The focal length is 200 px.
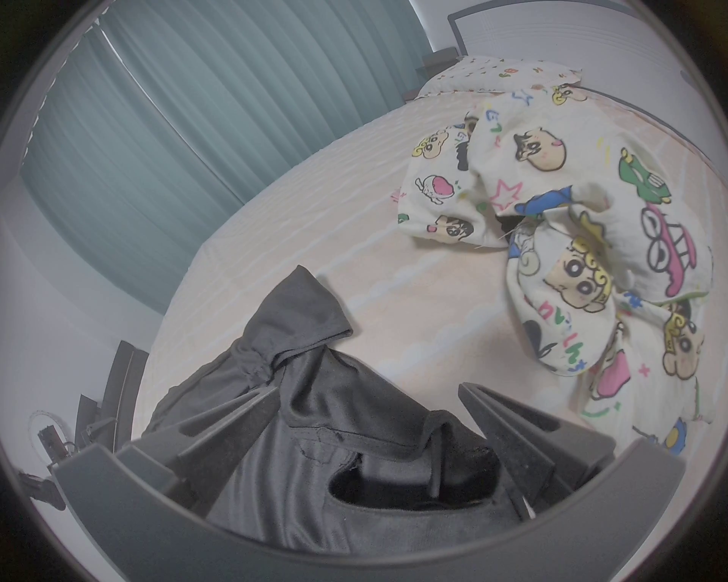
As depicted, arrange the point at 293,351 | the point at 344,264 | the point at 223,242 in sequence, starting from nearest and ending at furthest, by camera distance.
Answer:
the point at 293,351 < the point at 344,264 < the point at 223,242

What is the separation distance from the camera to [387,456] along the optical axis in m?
0.103

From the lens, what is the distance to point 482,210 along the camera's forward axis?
0.134m

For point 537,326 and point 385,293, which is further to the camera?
point 385,293

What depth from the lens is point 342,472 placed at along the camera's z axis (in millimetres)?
106

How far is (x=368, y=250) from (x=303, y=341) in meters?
0.129

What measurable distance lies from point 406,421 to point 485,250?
156 mm

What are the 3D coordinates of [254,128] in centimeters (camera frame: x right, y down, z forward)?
(-66.1, -99.3, 87.7)

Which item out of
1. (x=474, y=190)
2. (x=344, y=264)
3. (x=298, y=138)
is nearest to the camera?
(x=474, y=190)

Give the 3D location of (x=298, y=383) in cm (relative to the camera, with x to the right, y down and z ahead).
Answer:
(-5.7, 8.0, 15.8)

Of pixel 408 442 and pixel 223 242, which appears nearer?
pixel 408 442

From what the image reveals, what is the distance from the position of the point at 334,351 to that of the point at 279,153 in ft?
4.536

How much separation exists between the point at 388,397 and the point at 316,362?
0.234ft

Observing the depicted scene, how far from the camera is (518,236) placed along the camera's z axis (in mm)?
113

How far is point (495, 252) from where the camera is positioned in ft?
0.511

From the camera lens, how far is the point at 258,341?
0.622 feet

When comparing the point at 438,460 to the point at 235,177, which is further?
the point at 235,177

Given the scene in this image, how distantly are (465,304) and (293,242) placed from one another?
29.8 centimetres

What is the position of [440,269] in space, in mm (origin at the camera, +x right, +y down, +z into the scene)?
(71, -21, 174)

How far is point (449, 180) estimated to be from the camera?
0.545ft

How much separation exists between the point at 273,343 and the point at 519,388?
0.206 meters

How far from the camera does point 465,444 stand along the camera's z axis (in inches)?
3.53

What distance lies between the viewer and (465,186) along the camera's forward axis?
0.142m
